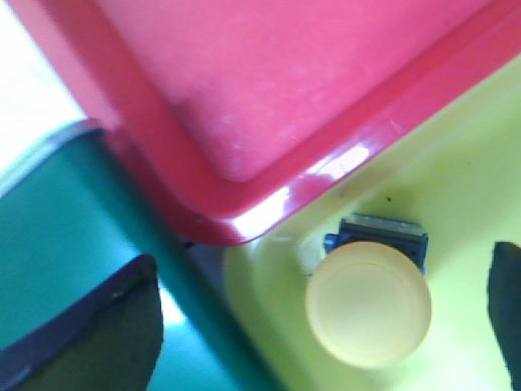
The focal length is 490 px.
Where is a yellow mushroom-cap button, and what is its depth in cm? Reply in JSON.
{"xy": [368, 294], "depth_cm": 15.3}
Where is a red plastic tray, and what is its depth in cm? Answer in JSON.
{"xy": [249, 58], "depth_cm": 23.0}
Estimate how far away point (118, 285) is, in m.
0.096
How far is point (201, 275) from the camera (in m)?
0.179
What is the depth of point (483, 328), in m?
0.222
